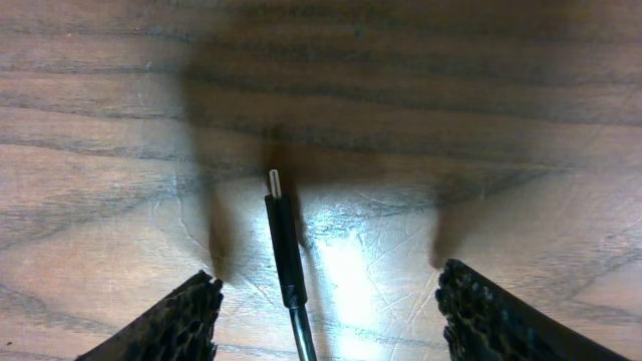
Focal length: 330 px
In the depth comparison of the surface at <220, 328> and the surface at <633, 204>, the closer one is the surface at <633, 204>.
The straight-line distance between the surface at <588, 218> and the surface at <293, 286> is 0.086m.
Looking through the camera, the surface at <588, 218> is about 0.092m away.
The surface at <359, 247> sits 0.097m from the camera.
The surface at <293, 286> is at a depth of 0.086m.
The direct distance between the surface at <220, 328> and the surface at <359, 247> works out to 0.058m.
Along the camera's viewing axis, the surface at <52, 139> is 0.084m out.
